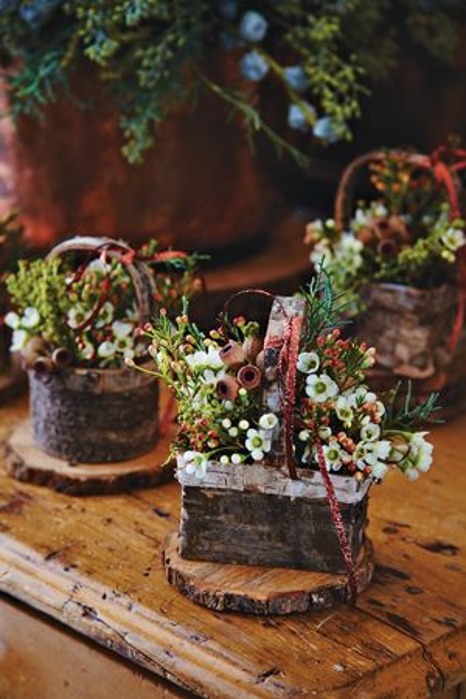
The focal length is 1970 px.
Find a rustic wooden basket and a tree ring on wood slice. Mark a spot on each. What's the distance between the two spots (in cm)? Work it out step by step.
Rustic wooden basket: at (271, 496), depth ≈ 104.8 cm
Tree ring on wood slice: at (260, 584), depth ≈ 105.2 cm
Gap in the image plane ≈ 4.8 cm
Depth gap = 105.2 − 104.8 = 0.4 cm
Straight-line distance = √(gap in the image plane² + depth gap²) = √(4.8² + 0.4²) = 4.8 cm
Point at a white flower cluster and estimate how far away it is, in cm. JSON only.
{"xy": [358, 429], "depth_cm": 103.7}
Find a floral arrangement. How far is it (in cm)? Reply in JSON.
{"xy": [319, 396], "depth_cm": 102.4}
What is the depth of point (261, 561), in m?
1.067
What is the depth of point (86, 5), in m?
1.305
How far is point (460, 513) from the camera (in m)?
1.191
